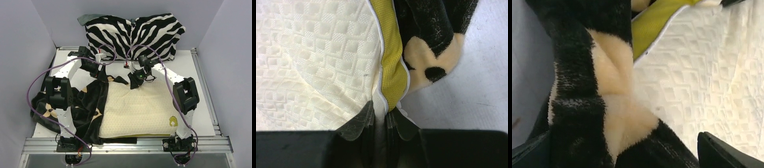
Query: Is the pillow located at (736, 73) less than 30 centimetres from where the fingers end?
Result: Yes
